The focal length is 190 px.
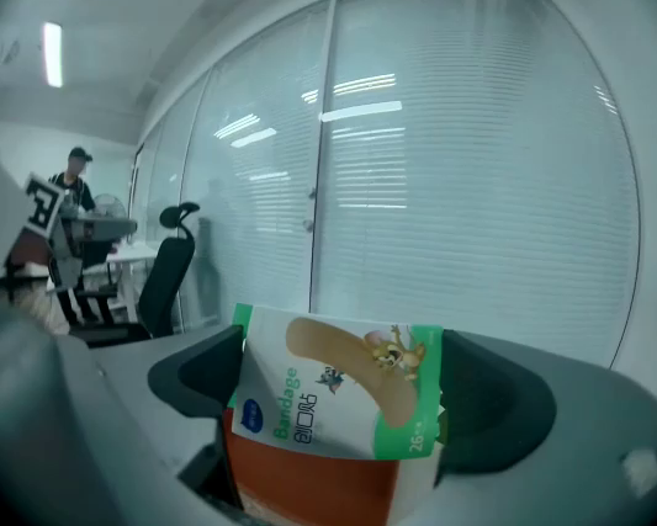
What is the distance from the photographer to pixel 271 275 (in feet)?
2.260

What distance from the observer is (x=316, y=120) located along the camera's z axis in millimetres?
515

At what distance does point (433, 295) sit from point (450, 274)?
0.069 m

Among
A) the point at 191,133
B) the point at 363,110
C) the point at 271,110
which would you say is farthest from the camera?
the point at 191,133

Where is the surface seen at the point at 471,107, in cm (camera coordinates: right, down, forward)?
(38.0, -40.1, 31.0)

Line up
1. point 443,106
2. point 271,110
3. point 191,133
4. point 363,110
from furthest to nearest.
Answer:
point 191,133 → point 271,110 → point 363,110 → point 443,106

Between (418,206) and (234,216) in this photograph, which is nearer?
(418,206)

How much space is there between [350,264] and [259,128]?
68.3 cm

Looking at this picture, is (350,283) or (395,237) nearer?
(395,237)

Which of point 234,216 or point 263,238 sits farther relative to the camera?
point 234,216

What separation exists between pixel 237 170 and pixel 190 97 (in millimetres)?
1214

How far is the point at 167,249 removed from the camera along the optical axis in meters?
0.792

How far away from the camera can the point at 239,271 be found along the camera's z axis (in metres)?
0.784

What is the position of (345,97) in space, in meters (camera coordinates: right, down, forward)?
(0.052, -0.537, 0.467)

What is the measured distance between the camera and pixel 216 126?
0.802 m

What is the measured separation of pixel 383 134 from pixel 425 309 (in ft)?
1.632

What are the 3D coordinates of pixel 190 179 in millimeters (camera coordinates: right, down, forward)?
(-887, -506, 958)

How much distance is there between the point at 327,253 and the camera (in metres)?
0.570

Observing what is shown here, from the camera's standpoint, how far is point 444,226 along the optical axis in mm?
405

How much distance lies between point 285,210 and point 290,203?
29 millimetres

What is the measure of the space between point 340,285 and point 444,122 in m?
0.549

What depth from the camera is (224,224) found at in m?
0.806

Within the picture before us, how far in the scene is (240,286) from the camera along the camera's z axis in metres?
0.792
